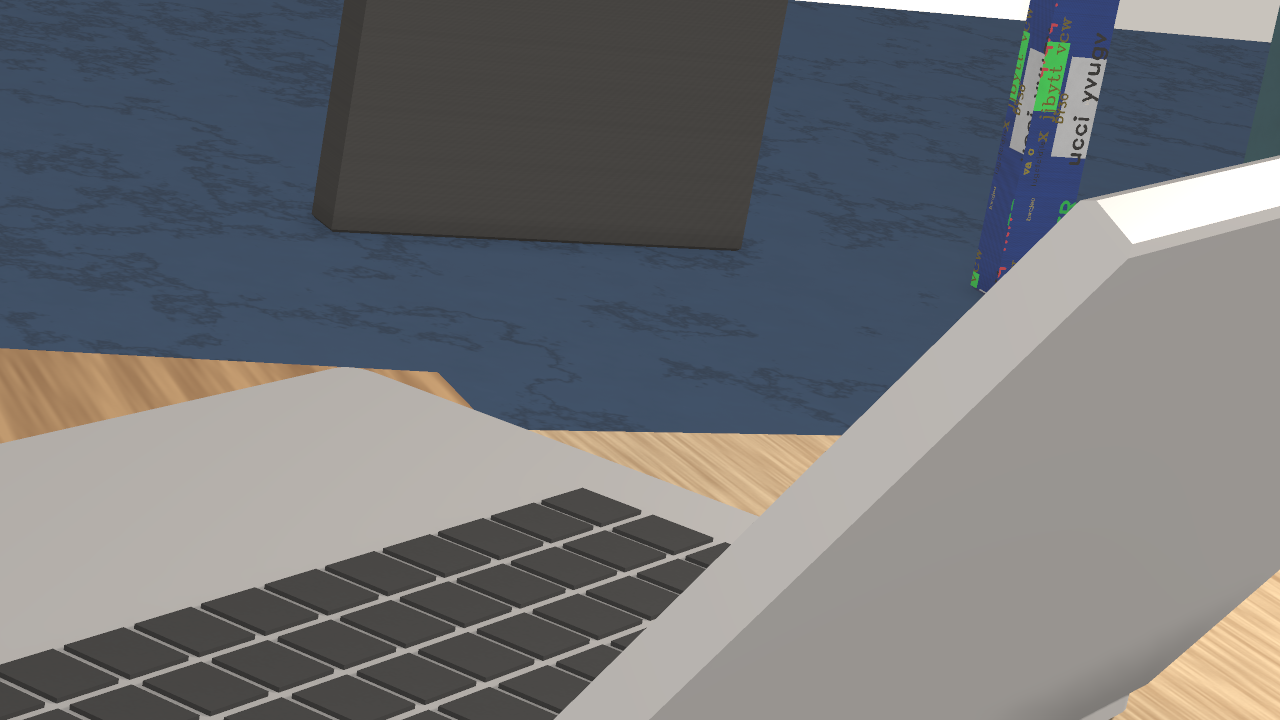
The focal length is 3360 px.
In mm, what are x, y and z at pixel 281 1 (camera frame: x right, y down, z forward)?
(-541, -541, 5070)

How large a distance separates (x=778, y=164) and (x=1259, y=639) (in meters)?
3.824

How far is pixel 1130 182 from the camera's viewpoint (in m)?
4.885

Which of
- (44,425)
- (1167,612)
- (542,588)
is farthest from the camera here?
(44,425)

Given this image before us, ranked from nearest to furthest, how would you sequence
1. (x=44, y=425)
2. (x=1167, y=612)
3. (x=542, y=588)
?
(x=1167, y=612)
(x=542, y=588)
(x=44, y=425)

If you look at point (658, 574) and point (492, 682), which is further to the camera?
point (658, 574)

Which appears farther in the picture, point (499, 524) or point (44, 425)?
point (44, 425)

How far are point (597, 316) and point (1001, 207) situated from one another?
2.041 feet

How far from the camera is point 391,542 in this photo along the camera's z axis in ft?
2.275

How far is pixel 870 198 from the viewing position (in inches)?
176.23

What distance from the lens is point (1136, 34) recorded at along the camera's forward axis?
6.214 meters

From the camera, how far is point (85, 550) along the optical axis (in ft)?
2.159

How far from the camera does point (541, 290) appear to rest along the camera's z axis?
3.730 m

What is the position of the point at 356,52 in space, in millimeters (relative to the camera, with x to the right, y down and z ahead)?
(-317, -344, 3758)

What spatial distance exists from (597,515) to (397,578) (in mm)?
72

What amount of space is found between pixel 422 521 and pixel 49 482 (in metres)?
0.078

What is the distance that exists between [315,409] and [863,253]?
3419 millimetres

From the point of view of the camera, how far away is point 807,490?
1.225 ft

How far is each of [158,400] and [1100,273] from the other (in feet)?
1.556

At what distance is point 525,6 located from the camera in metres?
3.826

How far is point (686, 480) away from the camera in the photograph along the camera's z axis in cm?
80.9

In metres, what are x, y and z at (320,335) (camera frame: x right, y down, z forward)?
(-0.324, -0.025, 3.410)
